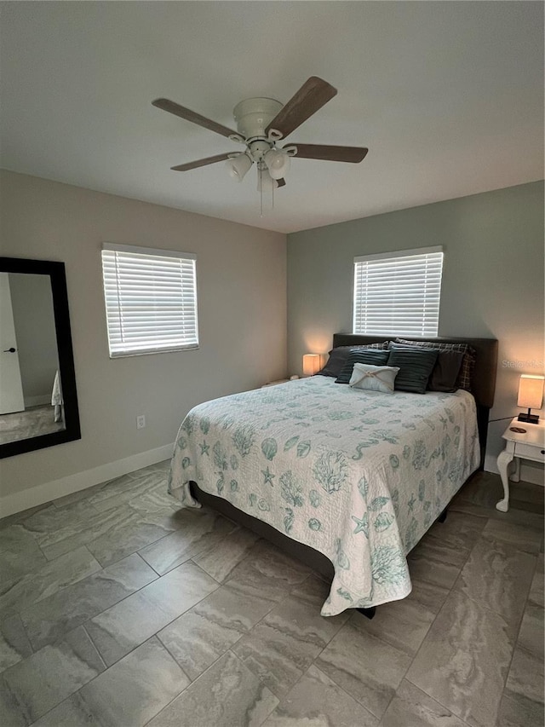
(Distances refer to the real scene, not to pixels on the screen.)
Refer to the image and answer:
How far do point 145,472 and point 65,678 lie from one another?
73.3 inches

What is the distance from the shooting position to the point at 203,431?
2299 mm

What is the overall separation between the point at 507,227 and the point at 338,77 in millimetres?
2149

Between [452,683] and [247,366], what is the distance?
3.26 metres

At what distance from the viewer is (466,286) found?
3094 millimetres

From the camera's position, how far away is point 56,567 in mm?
2012

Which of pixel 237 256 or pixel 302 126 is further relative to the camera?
pixel 237 256

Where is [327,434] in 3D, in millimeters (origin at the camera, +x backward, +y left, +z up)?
(-1895, -310, -399)

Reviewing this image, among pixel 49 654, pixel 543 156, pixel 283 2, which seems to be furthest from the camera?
pixel 543 156

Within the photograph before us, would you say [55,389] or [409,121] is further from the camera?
[55,389]

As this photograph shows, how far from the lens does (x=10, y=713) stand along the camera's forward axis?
127cm

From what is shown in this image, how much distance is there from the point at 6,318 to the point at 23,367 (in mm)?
386

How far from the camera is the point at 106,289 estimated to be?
2.93 meters

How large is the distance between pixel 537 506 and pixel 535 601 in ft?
3.44

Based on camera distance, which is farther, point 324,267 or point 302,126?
point 324,267

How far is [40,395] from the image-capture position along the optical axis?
266 centimetres

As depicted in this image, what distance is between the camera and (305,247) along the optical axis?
4.27 m

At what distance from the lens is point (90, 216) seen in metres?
2.79

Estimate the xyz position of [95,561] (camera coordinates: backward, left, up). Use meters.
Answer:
(-2.06, 1.09, -1.22)

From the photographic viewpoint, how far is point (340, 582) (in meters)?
1.56

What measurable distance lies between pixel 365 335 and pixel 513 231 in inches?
61.6

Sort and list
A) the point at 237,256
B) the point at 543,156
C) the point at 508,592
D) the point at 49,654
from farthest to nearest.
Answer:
the point at 237,256 → the point at 543,156 → the point at 508,592 → the point at 49,654

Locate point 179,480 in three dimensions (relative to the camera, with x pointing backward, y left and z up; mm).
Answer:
(-2490, 692, -866)
